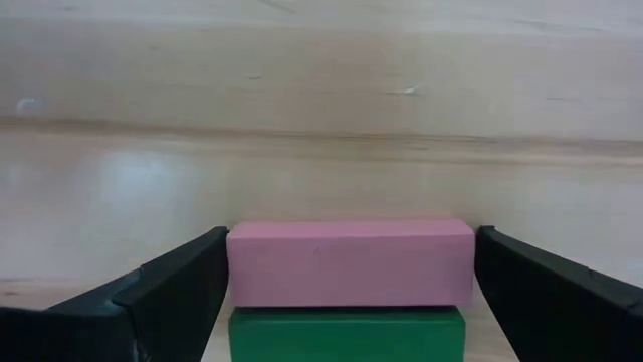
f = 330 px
Per the end effector's camera, does it need to go up or down to point at the green block seen at (346, 337)? Tell me briefly.
It has to go down to point at the green block seen at (346, 337).
My fingers vs the pink block seen at (350, 263): how far apart, left to right? Tell me briefly.
Maybe 2 mm left.
By how much, and which way, is the green block seen at (346, 337) off to the side of the gripper? Tell me briefly.
Estimate: 3 mm left.
How far from the camera would you say the green block seen at (346, 337) is? Tell me briefly.
101 mm.
The pink block seen at (350, 263) — depth? Tell me briefly.
Roughly 98 mm.
